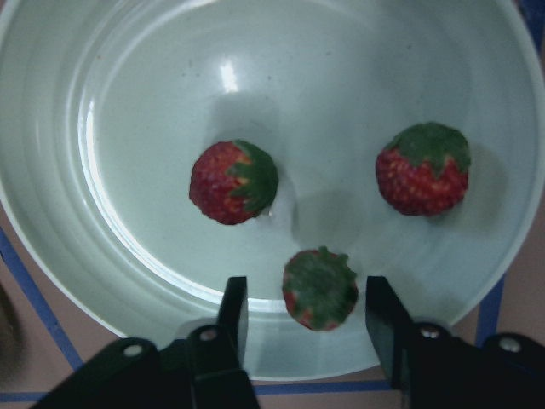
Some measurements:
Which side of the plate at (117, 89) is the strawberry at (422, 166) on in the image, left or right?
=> right
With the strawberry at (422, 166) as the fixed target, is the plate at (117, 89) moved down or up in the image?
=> down
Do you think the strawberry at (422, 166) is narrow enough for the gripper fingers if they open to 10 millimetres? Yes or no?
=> no
